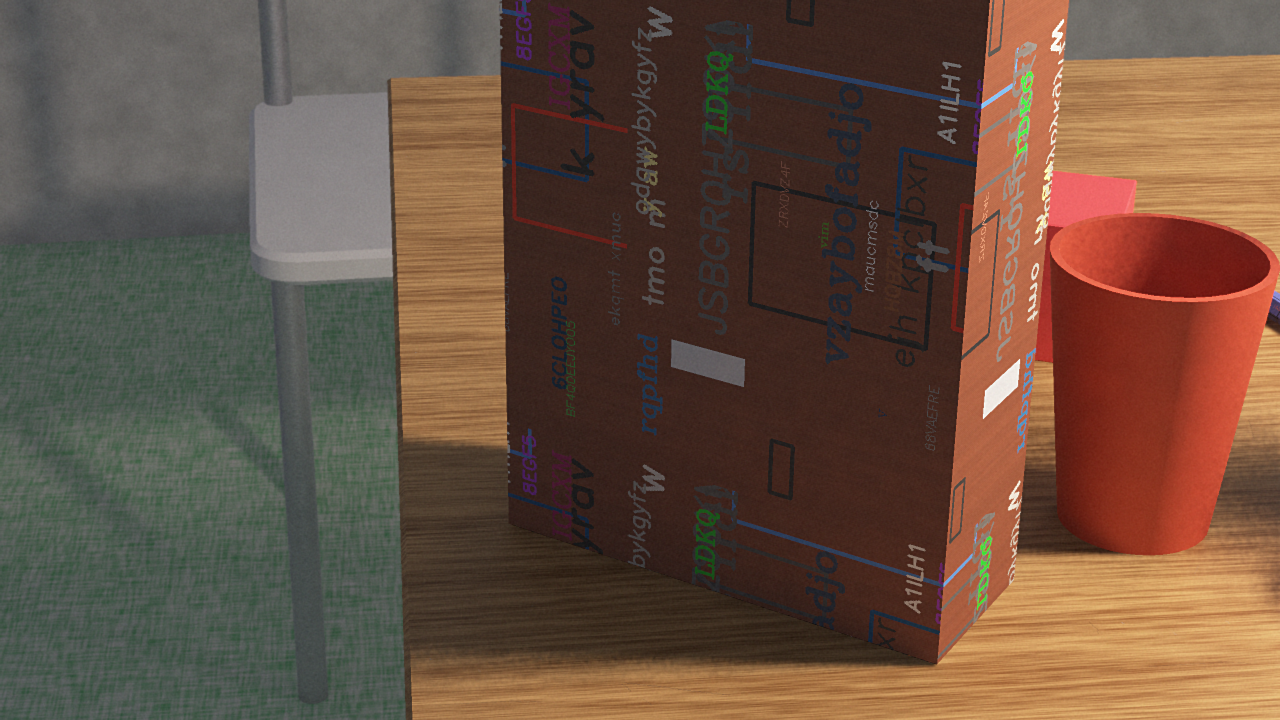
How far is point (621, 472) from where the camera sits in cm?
72.7

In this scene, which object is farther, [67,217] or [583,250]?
[67,217]

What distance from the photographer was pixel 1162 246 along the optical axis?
0.762 metres

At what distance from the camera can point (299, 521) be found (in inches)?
80.47

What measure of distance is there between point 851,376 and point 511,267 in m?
0.121

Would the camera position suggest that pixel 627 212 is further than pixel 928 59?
Yes

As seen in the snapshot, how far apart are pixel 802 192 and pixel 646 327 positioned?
0.251ft

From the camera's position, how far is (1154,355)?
70.8cm

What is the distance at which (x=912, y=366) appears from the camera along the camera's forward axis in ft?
2.141

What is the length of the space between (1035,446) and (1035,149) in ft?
0.623

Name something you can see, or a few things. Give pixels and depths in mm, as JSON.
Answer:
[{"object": "cup", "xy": [1151, 372], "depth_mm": 712}]

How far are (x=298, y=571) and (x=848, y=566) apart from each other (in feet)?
4.697

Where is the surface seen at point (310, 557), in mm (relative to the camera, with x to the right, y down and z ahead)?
(-300, 180, 2063)

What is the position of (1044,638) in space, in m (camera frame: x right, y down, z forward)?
(0.126, 0.086, 0.703)

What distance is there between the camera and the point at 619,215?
68.9 cm

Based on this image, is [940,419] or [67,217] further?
[67,217]

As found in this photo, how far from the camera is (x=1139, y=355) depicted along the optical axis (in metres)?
0.710

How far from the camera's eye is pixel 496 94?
1159 mm
